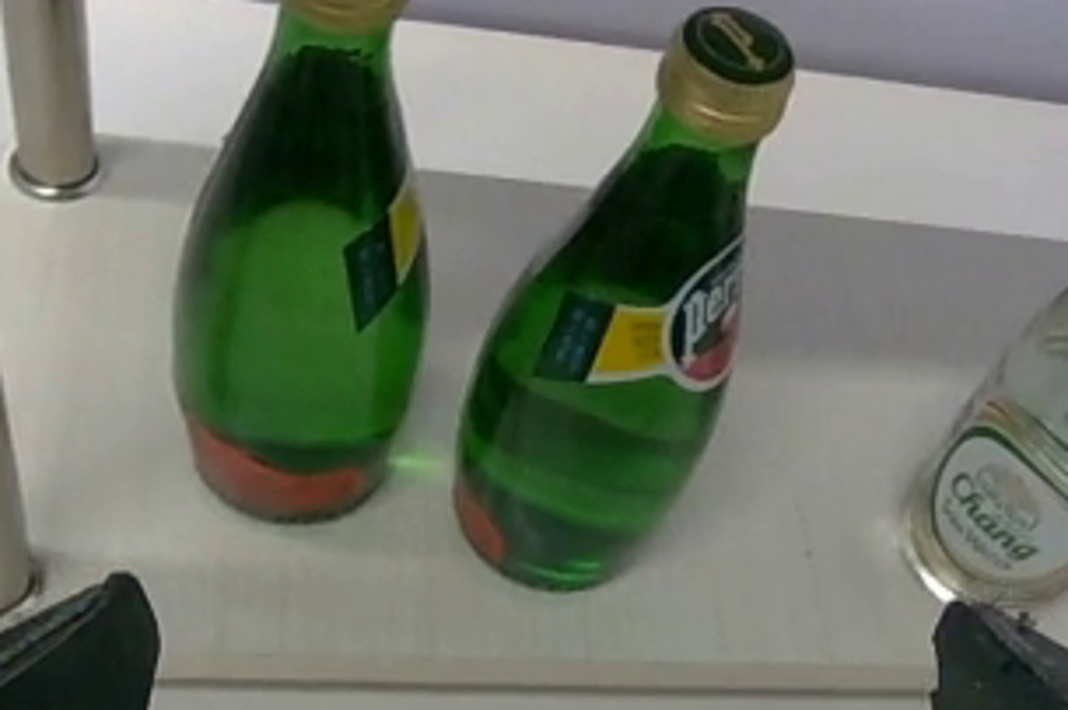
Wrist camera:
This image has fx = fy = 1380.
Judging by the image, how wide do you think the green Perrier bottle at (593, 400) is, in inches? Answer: 2.0 in or so.
